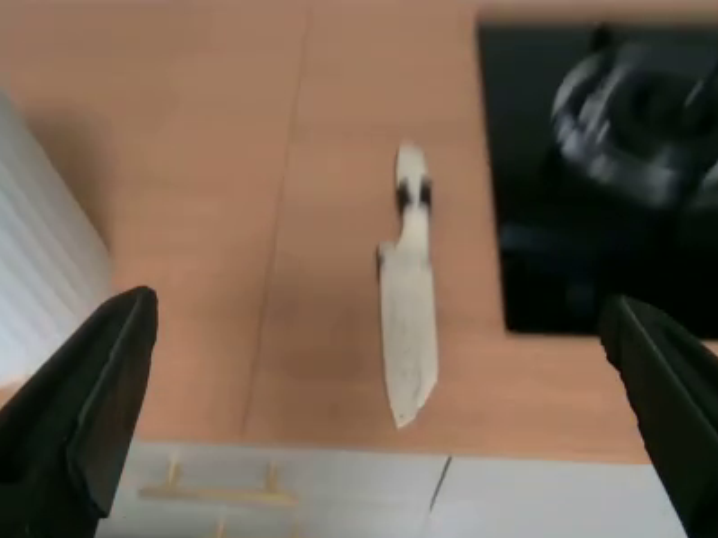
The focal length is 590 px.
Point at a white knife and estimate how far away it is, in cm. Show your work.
Pixel: (403, 258)
Edge pixels: (381, 286), (433, 284)
Size in the image = sqrt((433 - 381)**2 + (286 - 284)**2) = 52 px
Real size ~ 4.1 cm
Distance from the camera = focal length * real size / size in the image = 590 * 4.1 / 52 = 46.5 cm
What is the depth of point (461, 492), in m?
0.556
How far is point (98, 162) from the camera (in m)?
0.567
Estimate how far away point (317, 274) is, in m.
0.493
